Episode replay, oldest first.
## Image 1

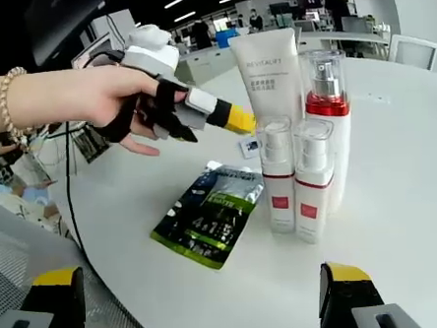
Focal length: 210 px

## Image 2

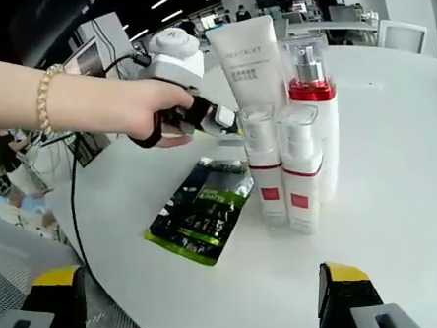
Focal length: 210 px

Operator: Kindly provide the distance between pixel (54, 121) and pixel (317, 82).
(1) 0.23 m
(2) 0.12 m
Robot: 1
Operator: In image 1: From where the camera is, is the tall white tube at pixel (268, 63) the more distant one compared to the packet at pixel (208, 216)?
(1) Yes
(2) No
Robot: 2
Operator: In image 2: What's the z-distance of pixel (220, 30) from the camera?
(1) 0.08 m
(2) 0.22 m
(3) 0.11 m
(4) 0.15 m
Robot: 4
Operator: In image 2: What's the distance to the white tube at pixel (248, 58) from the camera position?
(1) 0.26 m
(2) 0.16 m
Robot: 2
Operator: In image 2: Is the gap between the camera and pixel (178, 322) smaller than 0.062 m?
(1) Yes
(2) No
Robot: 2
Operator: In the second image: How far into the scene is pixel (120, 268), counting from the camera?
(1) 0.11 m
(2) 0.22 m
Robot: 2
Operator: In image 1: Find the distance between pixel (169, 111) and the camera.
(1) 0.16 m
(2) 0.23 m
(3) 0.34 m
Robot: 2
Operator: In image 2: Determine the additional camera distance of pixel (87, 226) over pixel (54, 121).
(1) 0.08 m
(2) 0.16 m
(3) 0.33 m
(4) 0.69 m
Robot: 2
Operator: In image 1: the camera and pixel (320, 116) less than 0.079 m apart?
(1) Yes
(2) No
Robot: 2
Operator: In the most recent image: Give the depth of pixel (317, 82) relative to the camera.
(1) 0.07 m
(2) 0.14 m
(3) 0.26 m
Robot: 2
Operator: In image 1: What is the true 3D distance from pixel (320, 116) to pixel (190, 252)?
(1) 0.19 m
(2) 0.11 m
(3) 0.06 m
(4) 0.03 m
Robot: 1
